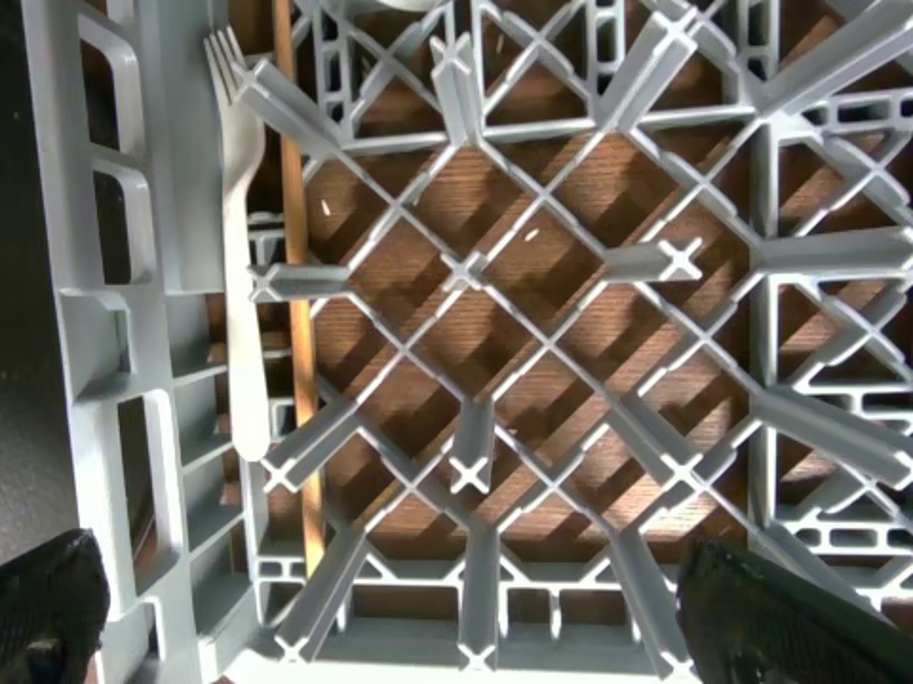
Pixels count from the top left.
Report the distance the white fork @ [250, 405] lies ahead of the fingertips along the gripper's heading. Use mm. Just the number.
135
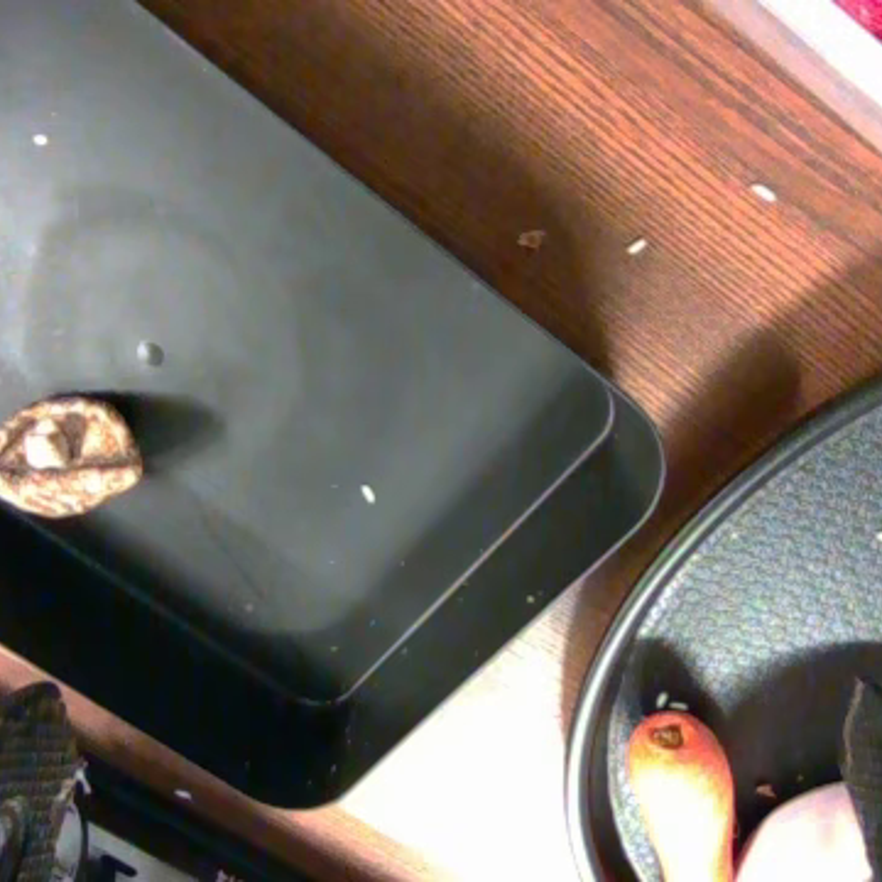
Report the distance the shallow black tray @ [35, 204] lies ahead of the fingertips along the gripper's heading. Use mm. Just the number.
164
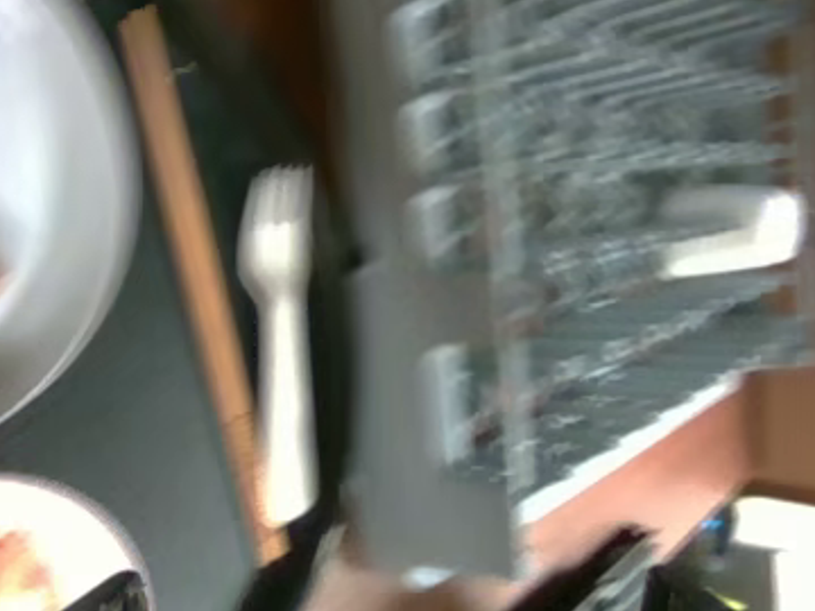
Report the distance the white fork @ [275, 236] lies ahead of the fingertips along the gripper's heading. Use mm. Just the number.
250
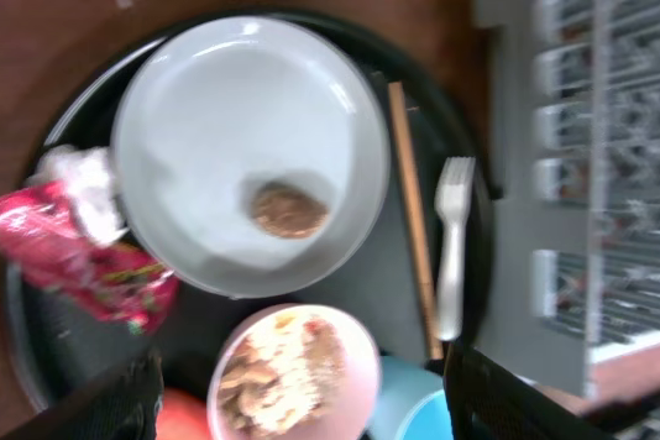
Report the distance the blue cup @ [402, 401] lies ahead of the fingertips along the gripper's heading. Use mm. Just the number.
118
